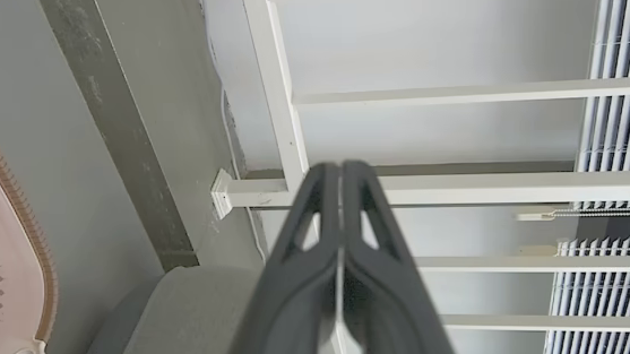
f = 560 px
How far back from the lens is point (102, 183) in centimeters? Answer in JSON. -> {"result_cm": 80.8}
Which has the lower depth value, point (215, 115) or point (422, 240)? Answer in JSON. -> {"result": "point (215, 115)"}
Need depth of point (627, 148) from the camera. Measure in centimeters. Answer in JSON. -> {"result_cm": 92.5}
Could you check which is nearer to the camera, point (541, 179) or point (555, 298)? Answer in JSON. -> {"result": "point (541, 179)"}
Tell me how far into the scene point (585, 212) sits, measured from the camera. Measure in centimeters. Answer in JSON. -> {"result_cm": 103.3}
Point (627, 148) to point (585, 212), how far in centimeters? Answer in JSON. -> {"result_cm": 15.8}
Can you estimate how far point (541, 179) is from point (102, 183) in centimeters? Answer in JSON. -> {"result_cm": 71.9}
